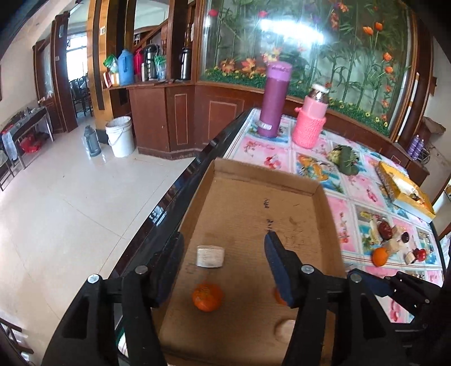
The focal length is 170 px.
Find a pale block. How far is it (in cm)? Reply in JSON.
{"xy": [210, 256], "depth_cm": 18.4}
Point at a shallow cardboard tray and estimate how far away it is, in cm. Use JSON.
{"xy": [254, 208], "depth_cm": 27.2}
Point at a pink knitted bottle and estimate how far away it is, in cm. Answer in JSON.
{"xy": [310, 121], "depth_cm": 39.8}
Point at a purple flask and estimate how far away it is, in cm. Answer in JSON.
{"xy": [273, 101], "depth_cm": 40.5}
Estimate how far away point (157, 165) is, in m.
1.542
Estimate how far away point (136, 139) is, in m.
1.547
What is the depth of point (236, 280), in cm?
18.6
